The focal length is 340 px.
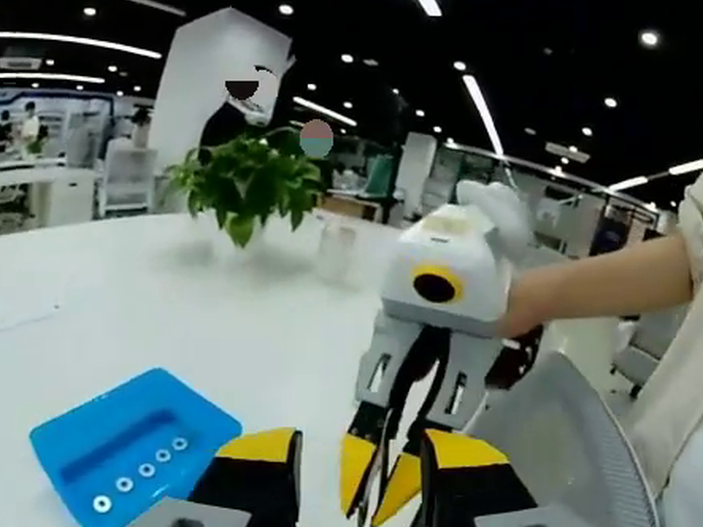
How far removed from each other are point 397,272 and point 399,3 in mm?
3139

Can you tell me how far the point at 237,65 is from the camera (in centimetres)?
270.7

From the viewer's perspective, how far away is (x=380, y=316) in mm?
217

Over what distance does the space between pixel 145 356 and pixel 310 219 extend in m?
1.219

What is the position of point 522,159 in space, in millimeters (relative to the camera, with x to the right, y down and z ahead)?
(2702, -1667, 4647)

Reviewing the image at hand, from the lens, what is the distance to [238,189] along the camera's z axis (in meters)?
0.620

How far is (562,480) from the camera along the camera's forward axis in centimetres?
17.7

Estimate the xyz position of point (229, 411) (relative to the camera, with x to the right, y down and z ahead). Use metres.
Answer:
(-0.137, 0.164, 0.330)

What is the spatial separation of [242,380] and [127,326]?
0.701ft

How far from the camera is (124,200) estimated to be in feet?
7.631

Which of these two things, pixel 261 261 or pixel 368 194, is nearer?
pixel 261 261

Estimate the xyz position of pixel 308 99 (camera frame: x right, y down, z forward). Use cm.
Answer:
(-67.4, -251.6, 467.8)

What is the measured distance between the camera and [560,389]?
10.25 inches

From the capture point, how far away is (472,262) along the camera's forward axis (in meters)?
0.155

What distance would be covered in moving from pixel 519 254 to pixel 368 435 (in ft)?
0.428

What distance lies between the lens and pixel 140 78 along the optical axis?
12.417 feet

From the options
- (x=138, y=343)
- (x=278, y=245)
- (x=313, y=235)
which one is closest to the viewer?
(x=138, y=343)

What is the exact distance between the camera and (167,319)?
477mm

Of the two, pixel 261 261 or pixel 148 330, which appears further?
pixel 261 261

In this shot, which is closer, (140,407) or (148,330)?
(140,407)

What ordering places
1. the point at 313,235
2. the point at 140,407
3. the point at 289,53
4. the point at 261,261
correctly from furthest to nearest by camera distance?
1. the point at 289,53
2. the point at 313,235
3. the point at 261,261
4. the point at 140,407

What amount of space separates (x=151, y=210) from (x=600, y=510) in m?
3.106

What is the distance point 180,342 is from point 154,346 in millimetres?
40
